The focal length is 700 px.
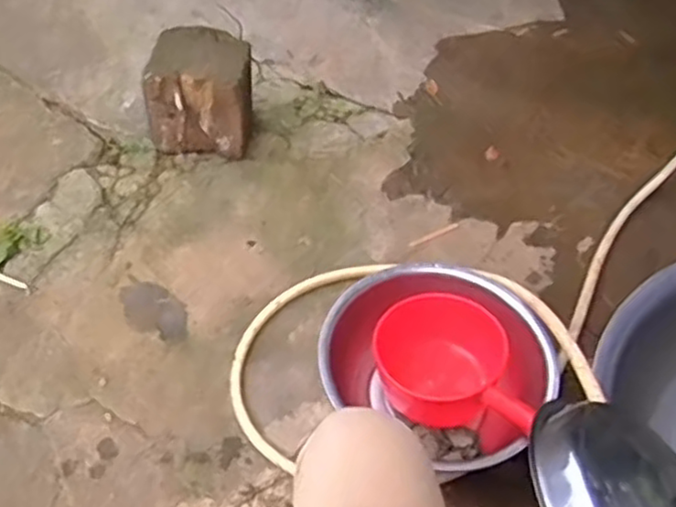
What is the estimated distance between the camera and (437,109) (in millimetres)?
1626

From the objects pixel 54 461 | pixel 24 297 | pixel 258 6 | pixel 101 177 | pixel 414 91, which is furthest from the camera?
pixel 258 6

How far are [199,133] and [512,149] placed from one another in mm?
683

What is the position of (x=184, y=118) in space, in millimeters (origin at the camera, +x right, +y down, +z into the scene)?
(-307, -270, 1385)

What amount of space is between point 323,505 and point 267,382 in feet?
2.150

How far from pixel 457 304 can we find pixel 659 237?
0.503 m

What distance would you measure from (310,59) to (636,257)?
881 millimetres

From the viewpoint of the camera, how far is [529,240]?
1.370m

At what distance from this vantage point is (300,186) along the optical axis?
55.66 inches

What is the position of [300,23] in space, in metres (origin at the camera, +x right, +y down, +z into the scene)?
(-0.097, -0.595, 1.799)

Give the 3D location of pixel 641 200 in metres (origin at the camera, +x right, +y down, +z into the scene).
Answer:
(0.608, -0.105, 1.409)

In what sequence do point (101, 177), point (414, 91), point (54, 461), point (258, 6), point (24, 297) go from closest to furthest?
point (54, 461), point (24, 297), point (101, 177), point (414, 91), point (258, 6)

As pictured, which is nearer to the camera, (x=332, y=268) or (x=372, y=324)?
(x=372, y=324)

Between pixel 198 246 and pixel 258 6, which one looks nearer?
pixel 198 246

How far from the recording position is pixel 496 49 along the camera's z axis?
71.85 inches

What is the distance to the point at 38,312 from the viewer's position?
3.929 ft

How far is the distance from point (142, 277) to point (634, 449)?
2.798ft

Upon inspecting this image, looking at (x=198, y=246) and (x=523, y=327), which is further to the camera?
(x=198, y=246)

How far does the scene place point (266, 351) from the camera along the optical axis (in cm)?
115.9

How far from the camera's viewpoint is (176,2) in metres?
1.809

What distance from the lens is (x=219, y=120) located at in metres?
1.381

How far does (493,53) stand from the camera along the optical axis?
1810 mm

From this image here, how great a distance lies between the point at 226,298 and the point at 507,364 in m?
0.498
